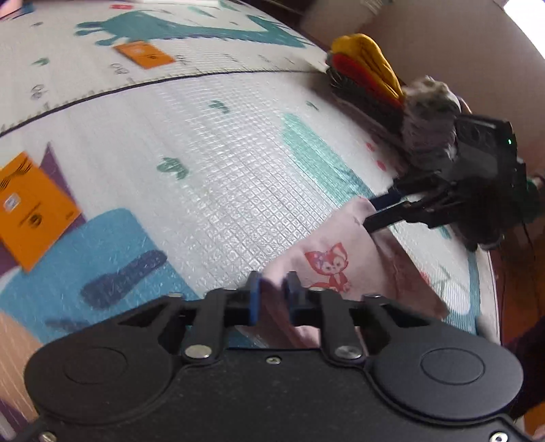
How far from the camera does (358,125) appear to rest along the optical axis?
49.3cm

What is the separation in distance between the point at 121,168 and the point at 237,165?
4.49 inches

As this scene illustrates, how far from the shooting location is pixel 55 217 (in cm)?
12.9

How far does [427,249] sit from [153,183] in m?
0.412

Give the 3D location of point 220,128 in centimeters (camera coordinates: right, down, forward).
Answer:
(-6.0, -10.3, 27.0)

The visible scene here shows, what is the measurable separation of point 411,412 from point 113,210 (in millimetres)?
196

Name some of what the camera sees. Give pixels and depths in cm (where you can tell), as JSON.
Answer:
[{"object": "play mat", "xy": [211, 163], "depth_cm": 23.3}, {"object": "orange card", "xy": [32, 207]}, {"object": "pink garment", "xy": [344, 251]}]

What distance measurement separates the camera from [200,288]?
0.163 meters

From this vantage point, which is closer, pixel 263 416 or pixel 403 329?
pixel 263 416

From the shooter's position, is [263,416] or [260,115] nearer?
[263,416]

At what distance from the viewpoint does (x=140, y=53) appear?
283mm

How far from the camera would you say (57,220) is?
0.424 ft

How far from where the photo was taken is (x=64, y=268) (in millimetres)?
120

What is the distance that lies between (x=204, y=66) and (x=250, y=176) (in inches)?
9.31

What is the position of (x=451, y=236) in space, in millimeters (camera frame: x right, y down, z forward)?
(404, 41, 473)

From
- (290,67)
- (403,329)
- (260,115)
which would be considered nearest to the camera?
(403,329)

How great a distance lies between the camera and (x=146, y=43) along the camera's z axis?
0.308 meters

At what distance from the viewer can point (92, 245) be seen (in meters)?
0.138
